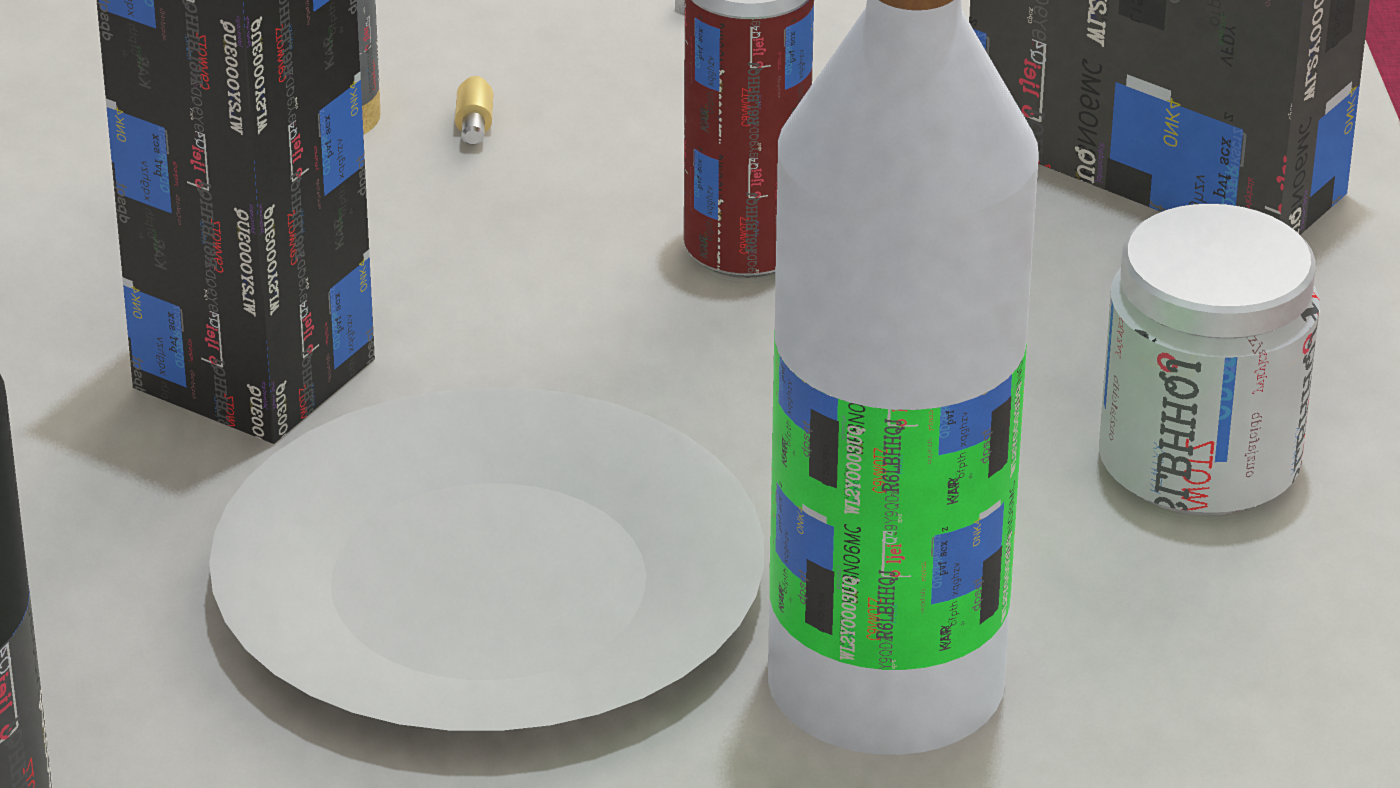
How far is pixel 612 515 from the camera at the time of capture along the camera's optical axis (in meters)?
1.596

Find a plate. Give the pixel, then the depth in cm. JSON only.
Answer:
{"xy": [487, 559], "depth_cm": 157.4}

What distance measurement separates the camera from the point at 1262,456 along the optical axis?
1587 mm

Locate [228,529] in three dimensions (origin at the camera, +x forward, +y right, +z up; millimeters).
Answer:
(1566, -180, -52)

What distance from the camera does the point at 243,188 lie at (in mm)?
1571

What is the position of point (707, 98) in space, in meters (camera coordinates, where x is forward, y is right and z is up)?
(1.686, 0.003, 0.121)

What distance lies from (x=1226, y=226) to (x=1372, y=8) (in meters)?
1.651

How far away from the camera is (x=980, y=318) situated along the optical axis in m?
1.385

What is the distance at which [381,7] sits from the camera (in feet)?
6.281

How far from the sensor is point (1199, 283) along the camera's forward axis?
1.558 meters

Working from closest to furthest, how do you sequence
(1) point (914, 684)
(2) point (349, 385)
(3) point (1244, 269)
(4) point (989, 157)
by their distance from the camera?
1. (4) point (989, 157)
2. (1) point (914, 684)
3. (3) point (1244, 269)
4. (2) point (349, 385)

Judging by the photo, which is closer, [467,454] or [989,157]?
[989,157]

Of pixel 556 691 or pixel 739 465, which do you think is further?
pixel 739 465

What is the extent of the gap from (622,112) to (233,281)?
0.293 metres

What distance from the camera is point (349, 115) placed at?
160.8cm

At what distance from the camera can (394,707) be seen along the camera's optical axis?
1485 millimetres

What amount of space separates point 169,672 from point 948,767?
29.1cm

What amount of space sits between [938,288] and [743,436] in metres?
0.287
